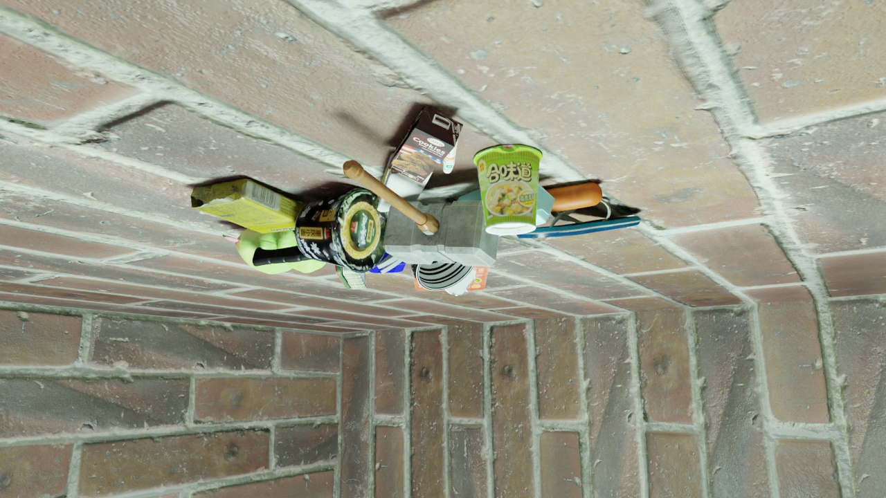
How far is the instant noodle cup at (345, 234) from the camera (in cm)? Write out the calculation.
Edge pixels: (294, 229), (384, 229)
Real span across the line of sight ~ 15.2 cm
Span in pixels = 384 - 294 = 90 px
Focal length ~ 640 px
Distance = focal length * real span / span in pixels = 640 * 15.2 / 90 = 108.1 cm
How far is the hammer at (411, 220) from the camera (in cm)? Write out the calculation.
Edge pixels: (343, 164), (494, 262)
Real span across the line of sight ~ 25.1 cm
Span in pixels = sqrt((494 - 343)**2 + (262 - 164)**2) = 180 px
Distance = focal length * real span / span in pixels = 640 * 25.1 / 180 = 89.2 cm
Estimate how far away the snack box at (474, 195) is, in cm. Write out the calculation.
Edge pixels: (459, 196), (545, 222)
Real span across the line of sight ~ 14.7 cm
Span in pixels = sqrt((545 - 459)**2 + (222 - 196)**2) = 90 px
Distance = focal length * real span / span in pixels = 640 * 14.7 / 90 = 104.5 cm
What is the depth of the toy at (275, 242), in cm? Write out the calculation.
Edge pixels: (226, 237), (325, 263)
Real span across the line of sight ~ 20.7 cm
Span in pixels = sqrt((325 - 226)**2 + (263 - 237)**2) = 102 px
Distance = focal length * real span / span in pixels = 640 * 20.7 / 102 = 129.9 cm
